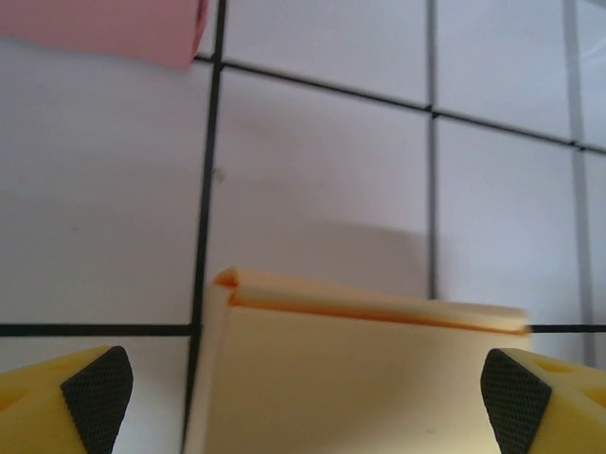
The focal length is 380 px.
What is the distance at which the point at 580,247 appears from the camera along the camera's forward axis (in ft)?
0.659

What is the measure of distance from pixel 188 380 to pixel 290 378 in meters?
0.046

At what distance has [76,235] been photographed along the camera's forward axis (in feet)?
0.396

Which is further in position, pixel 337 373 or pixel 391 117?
pixel 391 117

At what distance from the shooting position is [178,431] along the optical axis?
0.124 m

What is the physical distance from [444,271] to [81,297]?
0.144 meters

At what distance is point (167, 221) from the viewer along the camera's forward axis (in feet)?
0.429

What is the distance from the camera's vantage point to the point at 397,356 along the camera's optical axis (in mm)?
113

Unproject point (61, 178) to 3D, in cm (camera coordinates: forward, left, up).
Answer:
(12.1, 7.8, 1.7)

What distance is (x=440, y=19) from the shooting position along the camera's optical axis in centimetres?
18.5

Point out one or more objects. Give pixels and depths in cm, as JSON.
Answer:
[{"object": "pink box", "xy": [105, 28], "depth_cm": 11.5}]

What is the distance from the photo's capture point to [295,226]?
14.7 centimetres

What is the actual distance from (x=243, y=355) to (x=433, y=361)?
0.061 m

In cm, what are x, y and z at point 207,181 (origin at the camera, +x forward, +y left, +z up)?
(13.7, 3.4, 1.8)

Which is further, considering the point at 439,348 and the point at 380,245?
the point at 380,245

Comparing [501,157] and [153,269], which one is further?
[501,157]

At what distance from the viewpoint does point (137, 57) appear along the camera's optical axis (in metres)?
0.129

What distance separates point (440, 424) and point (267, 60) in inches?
5.74
